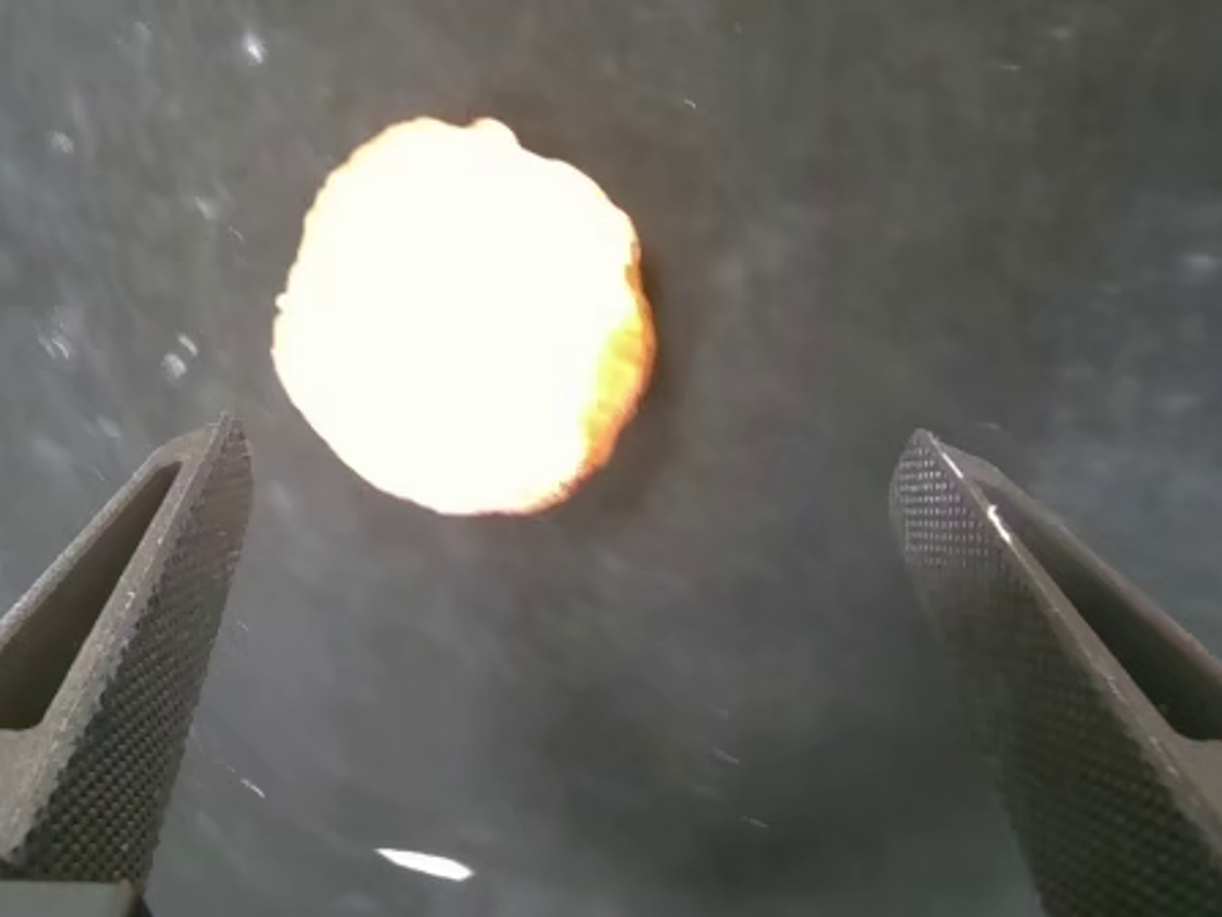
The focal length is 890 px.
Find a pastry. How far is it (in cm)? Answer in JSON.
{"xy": [467, 312], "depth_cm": 15.9}
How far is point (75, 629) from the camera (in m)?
0.09
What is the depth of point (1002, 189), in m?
0.19
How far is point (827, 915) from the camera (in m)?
0.23
